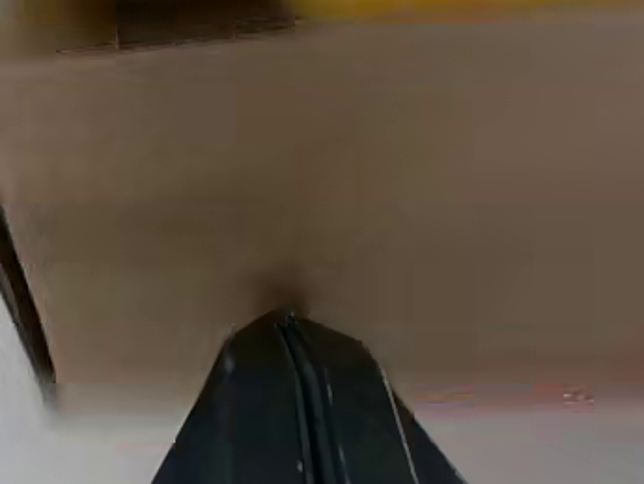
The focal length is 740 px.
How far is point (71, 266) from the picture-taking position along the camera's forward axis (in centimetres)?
8.5

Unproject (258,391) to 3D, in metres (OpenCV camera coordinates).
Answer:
(-0.006, 0.015, 0.071)

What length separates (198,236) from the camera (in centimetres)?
8.5

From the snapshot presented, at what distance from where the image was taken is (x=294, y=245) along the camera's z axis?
0.09m

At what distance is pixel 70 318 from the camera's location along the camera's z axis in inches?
3.41

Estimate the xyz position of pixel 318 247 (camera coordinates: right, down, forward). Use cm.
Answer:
(-0.1, 0.1, 8.7)

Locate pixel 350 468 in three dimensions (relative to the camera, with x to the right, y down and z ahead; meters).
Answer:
(0.002, 0.020, 0.063)

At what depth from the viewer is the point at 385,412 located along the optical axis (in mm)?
70

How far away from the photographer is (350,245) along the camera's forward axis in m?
0.09

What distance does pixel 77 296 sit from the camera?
8.6 centimetres

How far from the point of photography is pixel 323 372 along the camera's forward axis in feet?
0.24

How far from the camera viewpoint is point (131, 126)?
3.09 inches
